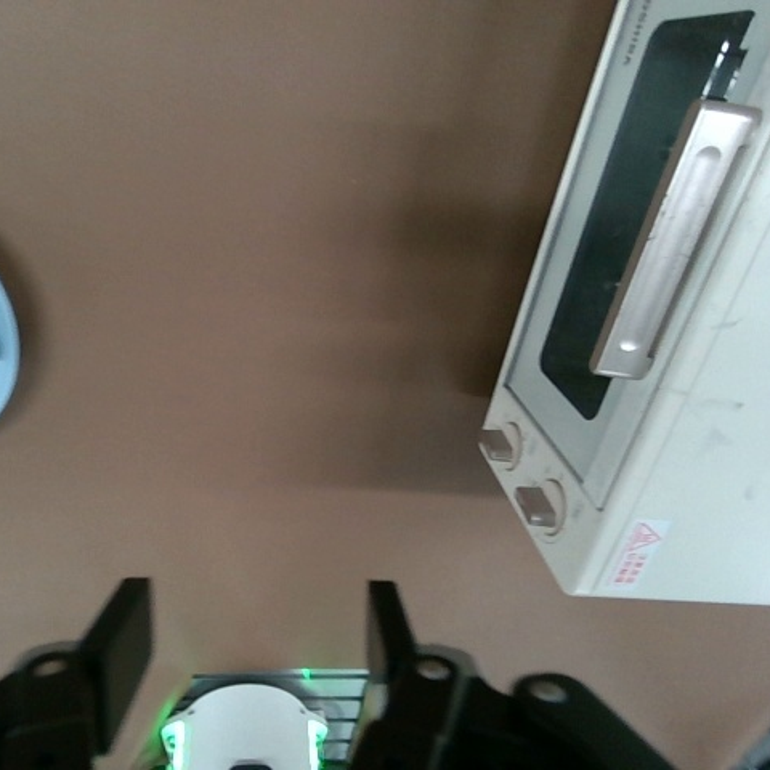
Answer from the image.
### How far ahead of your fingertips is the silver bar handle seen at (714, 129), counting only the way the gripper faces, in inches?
5.3 in

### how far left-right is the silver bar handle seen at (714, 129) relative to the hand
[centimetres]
Right by 18.8 cm

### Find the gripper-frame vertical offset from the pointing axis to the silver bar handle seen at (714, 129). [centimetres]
Up by 15.0 cm

